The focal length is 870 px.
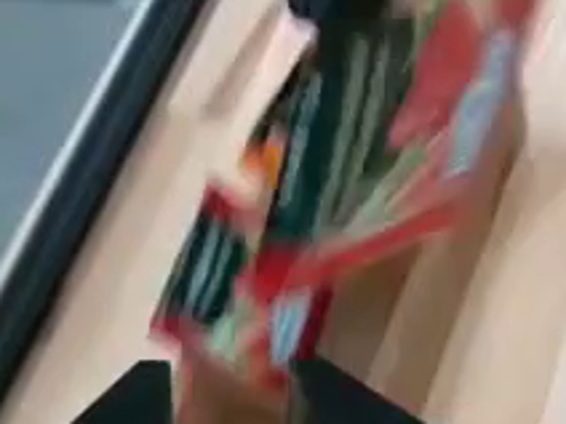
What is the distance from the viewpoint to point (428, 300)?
0.322 meters

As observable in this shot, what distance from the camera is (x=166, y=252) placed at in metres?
0.415

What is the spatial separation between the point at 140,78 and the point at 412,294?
0.222m

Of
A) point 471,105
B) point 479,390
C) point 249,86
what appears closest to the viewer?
point 471,105

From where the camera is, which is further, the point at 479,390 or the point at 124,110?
the point at 124,110

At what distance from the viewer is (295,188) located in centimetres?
15.3

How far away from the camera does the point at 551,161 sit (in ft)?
1.241

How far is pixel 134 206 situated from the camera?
0.436 m

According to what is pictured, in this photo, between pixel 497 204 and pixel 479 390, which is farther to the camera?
pixel 497 204

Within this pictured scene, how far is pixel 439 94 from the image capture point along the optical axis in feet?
0.560

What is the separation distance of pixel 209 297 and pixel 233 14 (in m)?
0.217

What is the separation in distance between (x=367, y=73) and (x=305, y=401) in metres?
0.075

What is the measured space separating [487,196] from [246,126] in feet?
0.435

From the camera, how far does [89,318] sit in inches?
16.06

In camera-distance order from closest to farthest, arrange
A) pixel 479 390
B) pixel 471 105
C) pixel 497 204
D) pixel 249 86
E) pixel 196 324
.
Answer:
1. pixel 471 105
2. pixel 196 324
3. pixel 479 390
4. pixel 497 204
5. pixel 249 86

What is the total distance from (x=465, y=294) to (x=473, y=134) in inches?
7.24

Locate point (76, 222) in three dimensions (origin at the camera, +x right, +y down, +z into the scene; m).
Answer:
(-0.106, 0.005, 0.430)

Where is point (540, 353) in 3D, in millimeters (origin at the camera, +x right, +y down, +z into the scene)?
(94, 53, 338)

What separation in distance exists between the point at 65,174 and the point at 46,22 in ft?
5.238

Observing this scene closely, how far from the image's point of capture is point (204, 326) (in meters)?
0.315

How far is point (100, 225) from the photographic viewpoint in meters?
0.436

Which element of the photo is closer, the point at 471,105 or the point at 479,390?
the point at 471,105

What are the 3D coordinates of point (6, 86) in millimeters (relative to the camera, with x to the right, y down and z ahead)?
(-613, -278, 1861)
